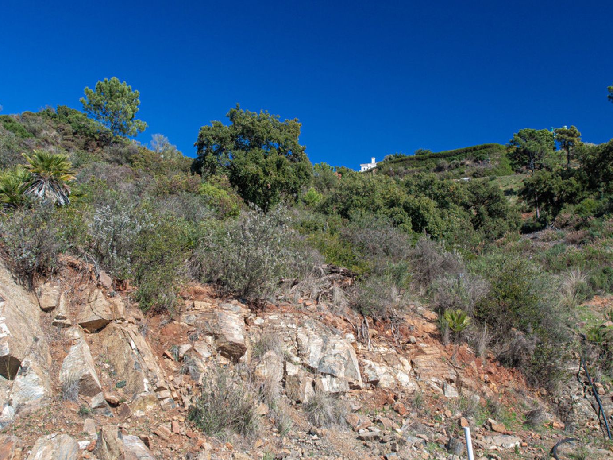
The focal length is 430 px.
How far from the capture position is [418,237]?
15.6m

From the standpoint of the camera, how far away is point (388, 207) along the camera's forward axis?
19.9 metres

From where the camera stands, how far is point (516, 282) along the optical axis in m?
10.1

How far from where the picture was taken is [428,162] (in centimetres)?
5066

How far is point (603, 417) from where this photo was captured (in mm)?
8245

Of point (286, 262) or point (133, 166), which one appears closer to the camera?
point (286, 262)

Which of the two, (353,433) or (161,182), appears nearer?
(353,433)

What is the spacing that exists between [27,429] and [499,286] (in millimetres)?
9423

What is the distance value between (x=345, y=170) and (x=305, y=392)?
115ft

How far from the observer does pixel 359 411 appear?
23.8 feet

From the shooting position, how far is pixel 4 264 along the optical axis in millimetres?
6519

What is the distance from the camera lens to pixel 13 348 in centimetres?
531

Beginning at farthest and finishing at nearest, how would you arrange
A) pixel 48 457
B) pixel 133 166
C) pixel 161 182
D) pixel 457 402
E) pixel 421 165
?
1. pixel 421 165
2. pixel 133 166
3. pixel 161 182
4. pixel 457 402
5. pixel 48 457

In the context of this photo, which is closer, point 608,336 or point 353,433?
point 353,433

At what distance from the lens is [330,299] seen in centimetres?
977

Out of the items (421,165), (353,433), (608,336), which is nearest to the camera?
(353,433)

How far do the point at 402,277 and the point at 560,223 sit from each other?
16302 millimetres

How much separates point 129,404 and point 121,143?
84.8 ft

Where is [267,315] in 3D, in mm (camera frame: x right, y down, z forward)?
(-747, 1676, 8430)

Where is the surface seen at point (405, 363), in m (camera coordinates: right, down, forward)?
(2.00, 2.69, 8.57)

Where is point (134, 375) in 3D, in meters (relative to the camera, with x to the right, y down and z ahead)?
(-2.38, 2.02, 6.07)

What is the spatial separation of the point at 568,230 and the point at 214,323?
66.2 feet

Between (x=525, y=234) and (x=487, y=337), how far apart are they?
55.4ft
